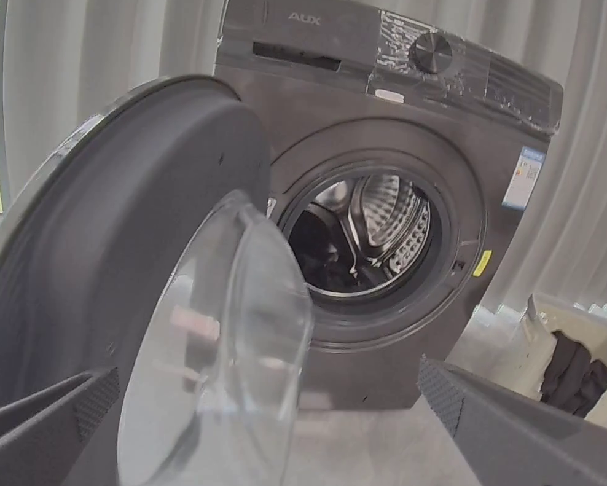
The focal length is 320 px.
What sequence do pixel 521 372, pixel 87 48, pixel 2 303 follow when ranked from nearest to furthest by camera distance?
pixel 2 303, pixel 87 48, pixel 521 372

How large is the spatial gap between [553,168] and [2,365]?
1.454m

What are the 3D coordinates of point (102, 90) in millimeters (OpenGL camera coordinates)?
(-512, 390, -664)

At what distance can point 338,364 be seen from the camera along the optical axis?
26.46 inches

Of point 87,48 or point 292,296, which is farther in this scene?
point 87,48

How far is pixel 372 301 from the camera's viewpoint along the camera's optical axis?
2.163 ft

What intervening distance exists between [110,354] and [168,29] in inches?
30.89

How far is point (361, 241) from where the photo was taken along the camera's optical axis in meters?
0.878

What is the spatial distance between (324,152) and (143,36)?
0.586 metres

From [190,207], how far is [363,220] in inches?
28.21

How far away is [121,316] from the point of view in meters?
0.120

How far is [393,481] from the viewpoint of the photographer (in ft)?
2.061

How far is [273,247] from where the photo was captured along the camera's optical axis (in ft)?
1.049

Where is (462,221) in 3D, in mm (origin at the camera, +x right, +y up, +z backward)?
(285, 34, -546)

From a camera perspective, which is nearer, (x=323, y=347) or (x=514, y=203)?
(x=514, y=203)

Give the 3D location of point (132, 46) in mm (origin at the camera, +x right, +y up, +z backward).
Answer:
(-423, 493, -638)

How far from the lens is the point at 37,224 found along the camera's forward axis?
0.085 meters

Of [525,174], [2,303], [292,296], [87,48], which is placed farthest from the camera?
[87,48]

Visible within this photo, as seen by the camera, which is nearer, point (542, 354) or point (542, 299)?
point (542, 354)

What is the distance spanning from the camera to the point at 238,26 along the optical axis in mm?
345

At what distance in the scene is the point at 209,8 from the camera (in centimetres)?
64.1

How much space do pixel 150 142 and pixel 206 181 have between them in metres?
0.057

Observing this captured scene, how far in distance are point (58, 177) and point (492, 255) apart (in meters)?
0.670
